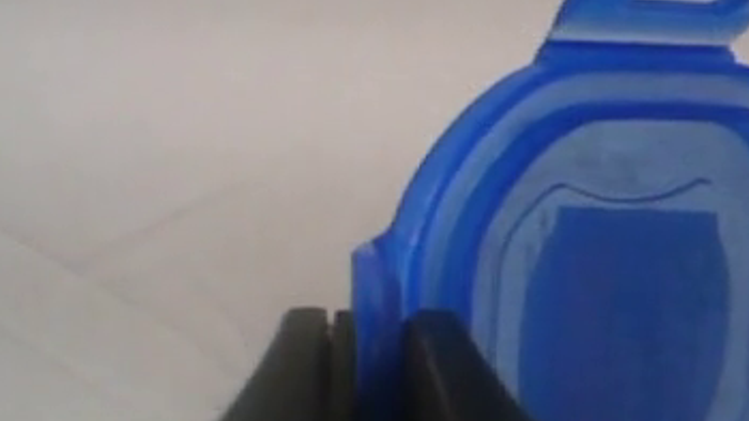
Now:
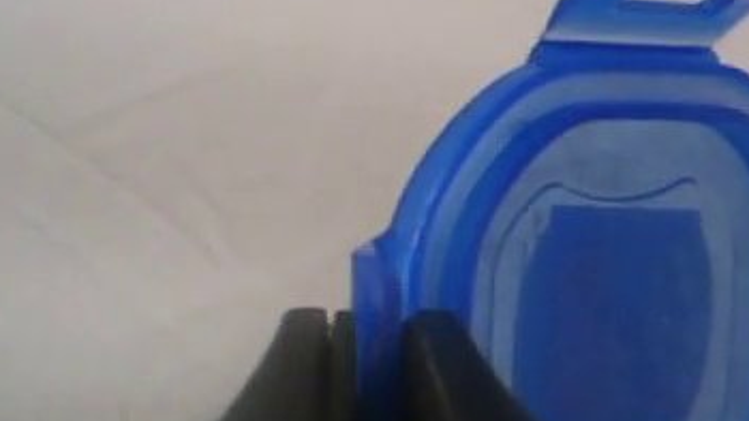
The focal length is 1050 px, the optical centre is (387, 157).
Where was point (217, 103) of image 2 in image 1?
[232, 218]
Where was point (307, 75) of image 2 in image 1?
[323, 182]
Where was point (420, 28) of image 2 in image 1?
[436, 124]
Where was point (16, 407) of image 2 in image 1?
out of view
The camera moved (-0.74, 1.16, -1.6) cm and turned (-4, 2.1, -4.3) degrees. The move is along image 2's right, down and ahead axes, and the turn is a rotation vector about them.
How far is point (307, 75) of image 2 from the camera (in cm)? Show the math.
Same point in image 1: (323, 182)
Lens distortion: small
With the camera's turn undone = (323, 182) rotated by (4, -2.1, 4.3) degrees = (285, 102)
Parallax in y = 102 - 75 = 27 px
Pixels from centre = 102 - 157 = -55 px
Depth = (focal length * move down - pixels from centre * move ahead) / parallax = (1050 * 1.16 - (-55) * (-1.6)) / 27 = (1218 - 88) / 27 = 1130 / 27 = 41.9 cm
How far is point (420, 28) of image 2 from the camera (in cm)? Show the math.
Same point in image 1: (436, 124)
Lens distortion: small
With the camera's turn undone = (436, 124) rotated by (4, -2.1, 4.3) degrees = (403, 53)
Parallax in y = 53 - 28 = 25 px
Pixels from centre = 53 - 157 = -104 px
Depth = (focal length * move down - pixels from centre * move ahead) / parallax = (1050 * 1.16 - (-104) * (-1.6)) / 25 = (1218 - 166.4) / 25 = 1051.6 / 25 = 42.1 cm
